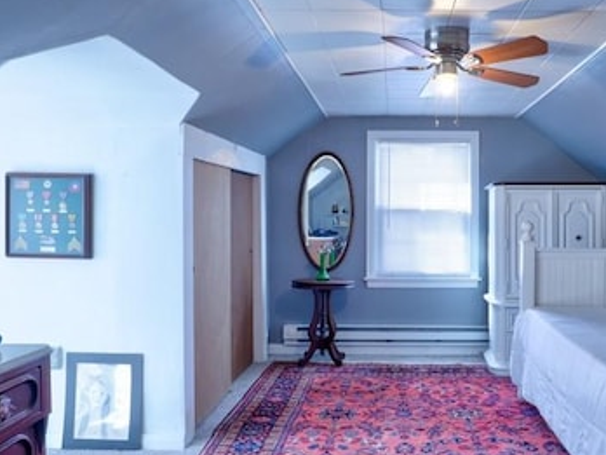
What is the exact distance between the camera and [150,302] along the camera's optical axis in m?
3.17

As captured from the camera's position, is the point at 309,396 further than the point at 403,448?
Yes

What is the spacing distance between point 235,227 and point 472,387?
228 cm

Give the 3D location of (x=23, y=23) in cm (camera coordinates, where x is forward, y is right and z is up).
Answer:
(188, -90, 67)

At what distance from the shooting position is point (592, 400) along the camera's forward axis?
2.23 meters

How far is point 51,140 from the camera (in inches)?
126

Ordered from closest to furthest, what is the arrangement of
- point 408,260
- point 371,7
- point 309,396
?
point 371,7 < point 309,396 < point 408,260

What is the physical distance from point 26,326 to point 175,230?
0.99 m

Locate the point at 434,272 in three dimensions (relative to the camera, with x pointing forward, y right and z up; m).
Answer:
(4.87, 1.26, -0.43)

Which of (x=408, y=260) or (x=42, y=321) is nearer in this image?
(x=42, y=321)

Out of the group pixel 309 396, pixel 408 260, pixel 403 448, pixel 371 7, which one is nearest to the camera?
pixel 371 7

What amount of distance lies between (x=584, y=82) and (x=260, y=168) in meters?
2.76

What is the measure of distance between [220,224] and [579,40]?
2603 mm

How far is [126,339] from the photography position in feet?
10.5

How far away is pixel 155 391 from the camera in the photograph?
3186 mm

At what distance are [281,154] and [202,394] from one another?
92.3 inches

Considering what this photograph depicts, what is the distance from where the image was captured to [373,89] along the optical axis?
12.9ft

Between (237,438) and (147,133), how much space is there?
1863 mm

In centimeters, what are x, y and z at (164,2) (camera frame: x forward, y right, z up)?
(212, -51, 86)

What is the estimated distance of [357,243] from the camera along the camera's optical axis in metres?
4.99

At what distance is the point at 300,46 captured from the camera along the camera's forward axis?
304cm

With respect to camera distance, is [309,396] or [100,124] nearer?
[100,124]

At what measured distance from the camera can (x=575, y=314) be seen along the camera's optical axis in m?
3.37
